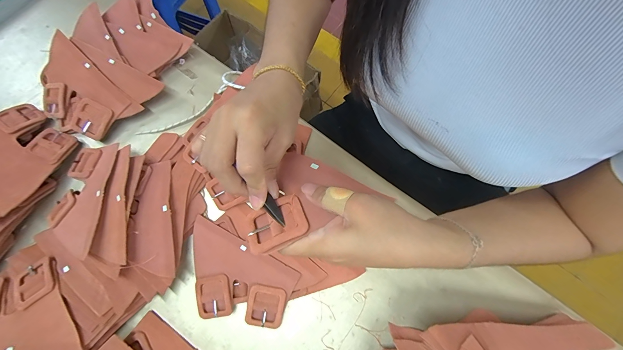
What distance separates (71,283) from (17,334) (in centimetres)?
7.1

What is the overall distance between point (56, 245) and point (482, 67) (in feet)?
1.69

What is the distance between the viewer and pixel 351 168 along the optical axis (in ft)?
1.38

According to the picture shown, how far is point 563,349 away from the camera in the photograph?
0.997 feet

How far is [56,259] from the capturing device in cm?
35.8

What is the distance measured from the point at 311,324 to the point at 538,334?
261 millimetres

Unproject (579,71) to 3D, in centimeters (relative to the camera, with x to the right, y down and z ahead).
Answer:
(16.1, -6.2, 16.7)

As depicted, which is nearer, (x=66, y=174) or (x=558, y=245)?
(x=558, y=245)

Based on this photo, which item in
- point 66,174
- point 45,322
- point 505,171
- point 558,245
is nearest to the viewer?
point 505,171

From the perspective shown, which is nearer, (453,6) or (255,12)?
(453,6)

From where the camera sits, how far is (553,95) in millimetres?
181

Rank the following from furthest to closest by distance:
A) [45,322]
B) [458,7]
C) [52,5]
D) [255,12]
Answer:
[255,12]
[52,5]
[45,322]
[458,7]

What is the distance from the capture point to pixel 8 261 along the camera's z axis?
0.37 m

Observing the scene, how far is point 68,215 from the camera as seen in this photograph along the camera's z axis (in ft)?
1.17

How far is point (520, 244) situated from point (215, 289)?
0.34m

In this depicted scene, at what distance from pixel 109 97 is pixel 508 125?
497mm

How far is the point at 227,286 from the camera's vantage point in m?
0.36

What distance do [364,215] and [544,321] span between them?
1.077 ft

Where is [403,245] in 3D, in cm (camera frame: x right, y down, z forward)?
(6.7, 5.1, 20.2)

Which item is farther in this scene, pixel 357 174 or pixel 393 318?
pixel 357 174

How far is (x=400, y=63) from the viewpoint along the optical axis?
0.763 feet

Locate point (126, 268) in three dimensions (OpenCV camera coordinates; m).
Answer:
(-0.225, 0.114, 0.339)

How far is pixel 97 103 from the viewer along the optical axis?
40.8cm
